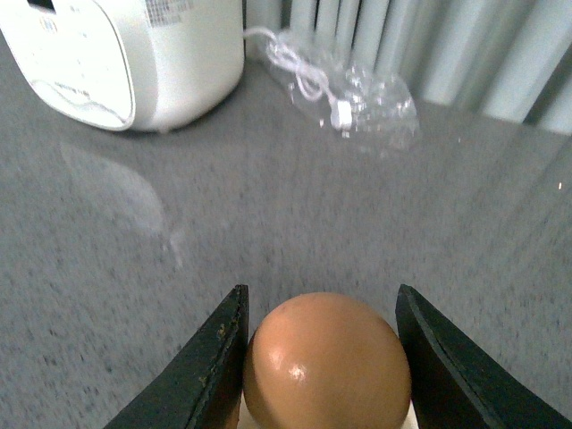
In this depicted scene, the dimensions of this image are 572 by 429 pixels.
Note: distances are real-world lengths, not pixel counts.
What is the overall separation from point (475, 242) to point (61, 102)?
0.436 m

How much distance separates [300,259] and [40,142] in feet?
1.008

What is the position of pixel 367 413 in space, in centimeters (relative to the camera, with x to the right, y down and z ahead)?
(1.7, 4.1, 7.5)

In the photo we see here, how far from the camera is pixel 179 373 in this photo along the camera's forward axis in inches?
2.59

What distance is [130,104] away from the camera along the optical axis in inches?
13.08

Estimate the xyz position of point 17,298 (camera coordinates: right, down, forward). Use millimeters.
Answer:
(-194, 57, 254)

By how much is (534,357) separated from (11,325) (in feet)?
1.204

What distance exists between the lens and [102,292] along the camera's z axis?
0.262 m

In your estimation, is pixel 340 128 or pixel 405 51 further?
pixel 405 51

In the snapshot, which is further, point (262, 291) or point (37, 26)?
point (37, 26)

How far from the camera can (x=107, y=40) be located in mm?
293

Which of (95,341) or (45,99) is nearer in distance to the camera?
(95,341)

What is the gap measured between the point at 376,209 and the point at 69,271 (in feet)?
0.888

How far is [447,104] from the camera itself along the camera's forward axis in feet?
1.689

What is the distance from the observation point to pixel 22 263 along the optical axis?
0.274 m

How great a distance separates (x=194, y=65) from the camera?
34.9cm

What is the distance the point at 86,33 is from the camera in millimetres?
295

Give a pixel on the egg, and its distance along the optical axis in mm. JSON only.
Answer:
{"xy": [325, 366], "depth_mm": 78}
